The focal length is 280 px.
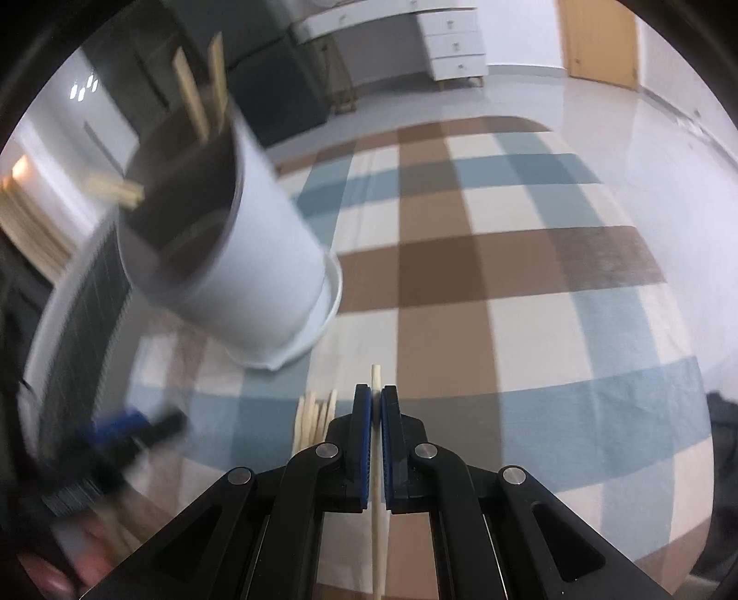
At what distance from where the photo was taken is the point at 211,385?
21.7cm

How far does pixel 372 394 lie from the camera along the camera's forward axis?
120mm

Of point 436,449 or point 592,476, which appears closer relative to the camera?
point 436,449

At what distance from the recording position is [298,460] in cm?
7.2

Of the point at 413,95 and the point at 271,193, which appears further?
the point at 413,95

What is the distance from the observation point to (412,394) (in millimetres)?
167

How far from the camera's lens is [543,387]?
0.14m

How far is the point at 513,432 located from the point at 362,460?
106 millimetres

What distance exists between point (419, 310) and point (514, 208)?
0.431ft

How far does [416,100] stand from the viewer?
1272 millimetres

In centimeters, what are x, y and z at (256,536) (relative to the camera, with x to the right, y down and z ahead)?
(-3.1, 5.6, 5.3)

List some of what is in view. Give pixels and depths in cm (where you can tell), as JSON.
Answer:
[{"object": "white divided utensil holder", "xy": [258, 267], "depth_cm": 13.7}, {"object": "wooden door", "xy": [595, 36]}]

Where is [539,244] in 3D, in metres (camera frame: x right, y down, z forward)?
(0.128, -0.059, 0.191)

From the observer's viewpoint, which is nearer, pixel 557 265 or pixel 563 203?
pixel 557 265

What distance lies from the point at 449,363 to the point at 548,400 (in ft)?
0.22

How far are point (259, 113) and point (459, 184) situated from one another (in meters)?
1.68

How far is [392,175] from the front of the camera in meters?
0.29

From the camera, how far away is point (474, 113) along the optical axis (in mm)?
1028
